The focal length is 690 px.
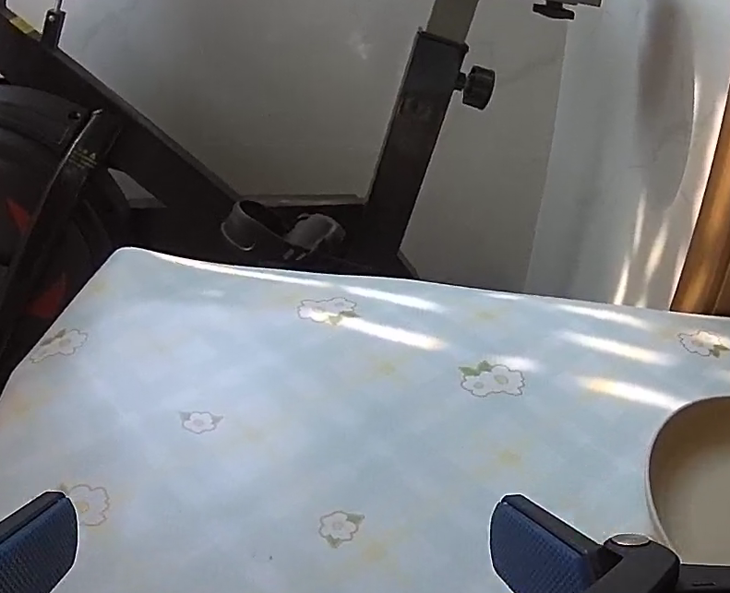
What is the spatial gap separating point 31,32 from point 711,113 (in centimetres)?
79.1

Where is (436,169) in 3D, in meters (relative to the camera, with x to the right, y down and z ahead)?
(0.124, -0.218, 1.169)

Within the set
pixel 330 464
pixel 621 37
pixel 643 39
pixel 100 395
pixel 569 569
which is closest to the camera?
pixel 569 569

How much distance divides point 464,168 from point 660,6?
0.513 meters

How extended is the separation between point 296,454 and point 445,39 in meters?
0.570

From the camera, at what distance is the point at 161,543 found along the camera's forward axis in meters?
0.323

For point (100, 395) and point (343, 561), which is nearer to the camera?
point (343, 561)

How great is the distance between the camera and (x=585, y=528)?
1.153 feet

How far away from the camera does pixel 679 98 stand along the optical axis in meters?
0.671

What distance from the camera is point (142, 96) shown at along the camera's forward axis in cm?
108.9

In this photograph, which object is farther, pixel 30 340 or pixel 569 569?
pixel 30 340

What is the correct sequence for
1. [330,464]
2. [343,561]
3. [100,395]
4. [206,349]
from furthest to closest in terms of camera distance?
[206,349]
[100,395]
[330,464]
[343,561]

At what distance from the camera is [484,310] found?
1.754ft

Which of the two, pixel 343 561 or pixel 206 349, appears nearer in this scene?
pixel 343 561

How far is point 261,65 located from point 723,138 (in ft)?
2.449

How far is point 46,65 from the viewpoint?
78.0 cm

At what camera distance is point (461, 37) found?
0.778 metres

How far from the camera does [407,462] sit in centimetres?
38.9

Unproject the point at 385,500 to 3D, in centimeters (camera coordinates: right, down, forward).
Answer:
(1.2, 11.0, 36.3)

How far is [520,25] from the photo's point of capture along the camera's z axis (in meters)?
1.036

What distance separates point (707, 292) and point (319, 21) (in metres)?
0.728

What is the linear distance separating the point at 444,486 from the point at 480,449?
0.039m

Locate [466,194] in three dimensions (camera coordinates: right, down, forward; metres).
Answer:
(0.179, -0.179, 1.189)
